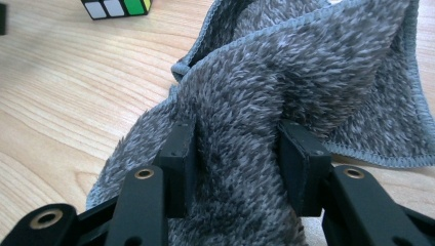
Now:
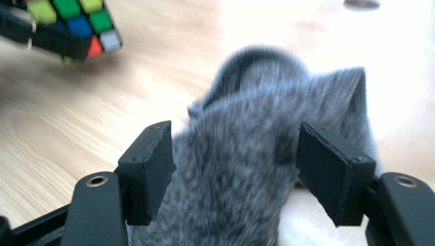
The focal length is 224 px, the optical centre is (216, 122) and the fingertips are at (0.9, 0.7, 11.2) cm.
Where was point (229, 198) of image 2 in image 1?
[236, 182]
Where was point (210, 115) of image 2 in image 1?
[194, 75]
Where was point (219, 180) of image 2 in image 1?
[216, 161]
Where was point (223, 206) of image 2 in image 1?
[229, 193]
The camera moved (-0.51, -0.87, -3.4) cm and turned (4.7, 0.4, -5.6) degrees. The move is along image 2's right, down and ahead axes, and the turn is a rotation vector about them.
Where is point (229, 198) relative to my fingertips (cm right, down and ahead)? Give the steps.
Match in image 1: (236, 182)
Lens distortion: small
With the camera's turn undone = (236, 182) rotated by (-4.7, -0.4, 5.6) degrees = (228, 204)
Parallax in y = 204 - 198 = 6 px, too small to triangulate
Depth ≈ 13.3 cm
Right of the camera = (x - centre x) * depth / focal length = (229 - 216) * 13.3 / 224 = 0.8 cm
Down from the camera = (y - centre y) * depth / focal length = (198 - 122) * 13.3 / 224 = 4.5 cm
Offset = (right, down, depth) - fingertips = (0.8, 4.5, 13.3) - (0.9, 0.7, 11.2) = (-0.1, 3.8, 2.1) cm
If I closed now, would that point be between the fingertips? no
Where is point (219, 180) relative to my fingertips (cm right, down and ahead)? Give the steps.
Match in image 1: (216, 161)
Lens distortion: small
With the camera's turn undone = (216, 161) rotated by (-4.7, -0.4, 5.6) degrees = (210, 180)
Parallax in x = 210 - 219 = -9 px, too small to triangulate
Depth ≈ 13.8 cm
Right of the camera = (x - centre x) * depth / focal length = (219 - 216) * 13.8 / 224 = 0.2 cm
Down from the camera = (y - centre y) * depth / focal length = (180 - 122) * 13.8 / 224 = 3.6 cm
Offset = (right, down, depth) - fingertips = (0.2, 3.6, 13.8) - (0.9, 0.7, 11.2) = (-0.7, 2.9, 2.6) cm
If I closed now, would that point be between the fingertips? no
